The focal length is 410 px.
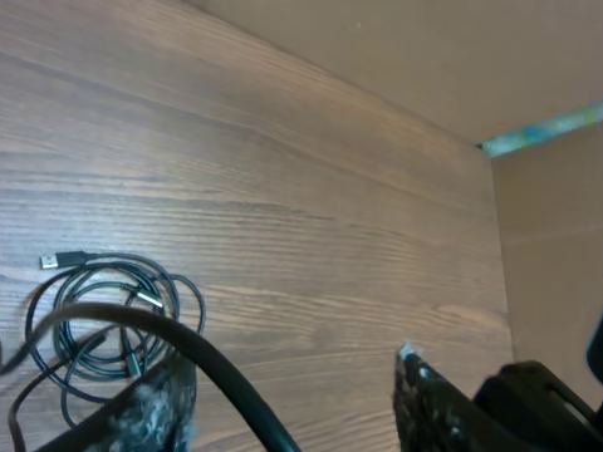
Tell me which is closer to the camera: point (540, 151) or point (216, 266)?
point (216, 266)

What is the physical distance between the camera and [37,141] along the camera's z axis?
0.407m

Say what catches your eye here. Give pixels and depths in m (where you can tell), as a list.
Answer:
- plug [55, 263]: 0.395 m
- coil [106, 319]
- cardboard wall [602, 226]: 0.775 m

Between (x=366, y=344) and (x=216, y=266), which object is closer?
(x=216, y=266)

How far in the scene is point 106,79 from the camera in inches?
18.22

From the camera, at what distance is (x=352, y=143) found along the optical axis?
0.693 metres

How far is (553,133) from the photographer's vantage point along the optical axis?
0.878m

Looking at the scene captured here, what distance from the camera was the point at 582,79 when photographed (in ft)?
2.330

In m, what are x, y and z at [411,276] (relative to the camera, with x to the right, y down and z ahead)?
(0.193, 0.089, 0.716)

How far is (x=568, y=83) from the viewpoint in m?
0.722

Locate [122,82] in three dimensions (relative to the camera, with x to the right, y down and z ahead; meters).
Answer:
(-0.209, -0.168, 0.473)

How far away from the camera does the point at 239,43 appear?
23.28 inches

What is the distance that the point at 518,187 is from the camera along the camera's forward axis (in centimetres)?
92.7

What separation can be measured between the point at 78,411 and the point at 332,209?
414 millimetres

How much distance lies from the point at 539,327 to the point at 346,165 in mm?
543

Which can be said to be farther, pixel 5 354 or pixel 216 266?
pixel 216 266

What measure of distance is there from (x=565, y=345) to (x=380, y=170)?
50.7cm

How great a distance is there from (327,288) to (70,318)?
332 millimetres
